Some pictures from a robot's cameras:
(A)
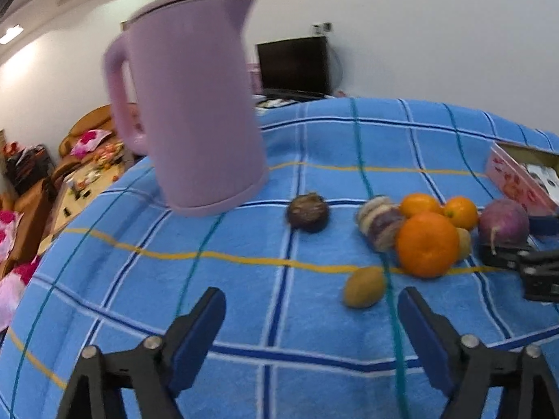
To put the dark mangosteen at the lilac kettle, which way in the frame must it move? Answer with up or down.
up

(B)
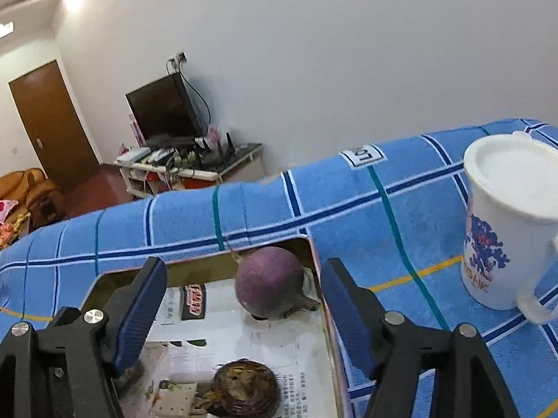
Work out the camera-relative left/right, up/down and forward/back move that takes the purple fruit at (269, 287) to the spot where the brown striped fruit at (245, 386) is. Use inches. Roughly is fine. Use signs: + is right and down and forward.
-1, 2, -2

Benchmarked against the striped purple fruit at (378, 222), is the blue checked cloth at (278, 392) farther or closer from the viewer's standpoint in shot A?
closer

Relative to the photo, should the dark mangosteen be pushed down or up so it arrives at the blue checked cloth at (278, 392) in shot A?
down

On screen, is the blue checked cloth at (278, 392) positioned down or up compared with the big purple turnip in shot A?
down

